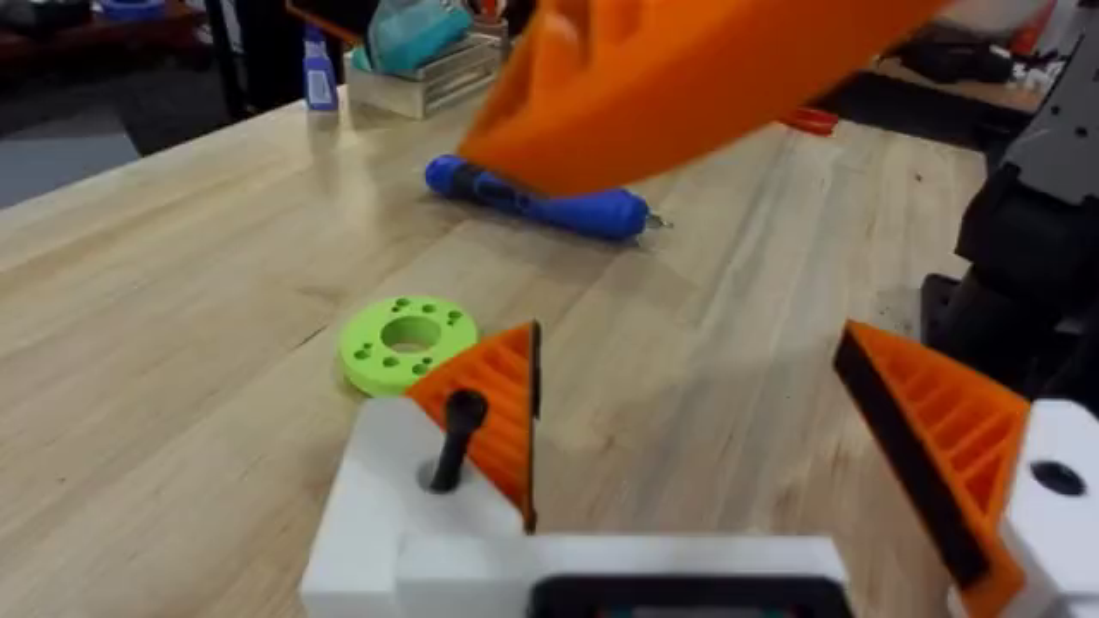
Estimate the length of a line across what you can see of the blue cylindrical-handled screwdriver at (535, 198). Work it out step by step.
Actual size ≈ 23.0 cm
Opposite edges: (426, 177), (667, 225)
Apparent size = √((667 - 426)² + (225 - 177)²) = 246 px
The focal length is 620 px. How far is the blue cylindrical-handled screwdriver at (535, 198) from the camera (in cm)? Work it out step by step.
Depth = focal length · actual size / apparent size = 620 · 23.0 / 246 = 58.0 cm
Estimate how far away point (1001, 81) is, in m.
1.288
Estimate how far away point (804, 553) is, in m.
0.109
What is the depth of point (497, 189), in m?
0.561
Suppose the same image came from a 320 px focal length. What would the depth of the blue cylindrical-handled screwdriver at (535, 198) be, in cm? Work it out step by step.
Depth = focal length · actual size / apparent size = 320 · 23.0 / 246 = 29.9 cm
